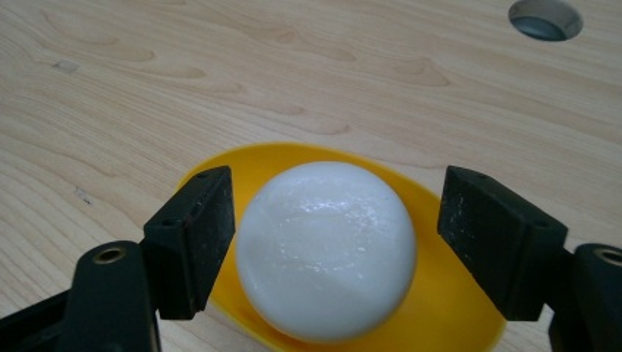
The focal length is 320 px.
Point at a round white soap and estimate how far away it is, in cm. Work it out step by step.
Pixel: (327, 247)
Endpoints: (236, 251), (414, 251)
Apparent span = 414 − 236 = 178 px
Real span ≈ 6.1 cm
Depth = focal length × real span ÷ apparent span = 320 × 6.1 ÷ 178 = 11.0 cm
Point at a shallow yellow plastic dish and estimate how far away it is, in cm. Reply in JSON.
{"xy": [446, 319], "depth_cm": 11.2}
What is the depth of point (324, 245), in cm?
10.8
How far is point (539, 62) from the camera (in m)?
0.219
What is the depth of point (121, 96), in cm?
23.2
